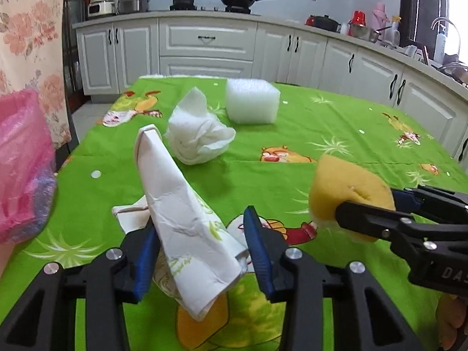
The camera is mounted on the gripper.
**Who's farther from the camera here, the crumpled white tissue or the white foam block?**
white foam block

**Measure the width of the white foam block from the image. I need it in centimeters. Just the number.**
7.7

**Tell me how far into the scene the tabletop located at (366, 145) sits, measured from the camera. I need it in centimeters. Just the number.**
28.3

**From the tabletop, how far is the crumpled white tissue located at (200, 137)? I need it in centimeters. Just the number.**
27.6

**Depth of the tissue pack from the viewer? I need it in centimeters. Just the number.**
9.1

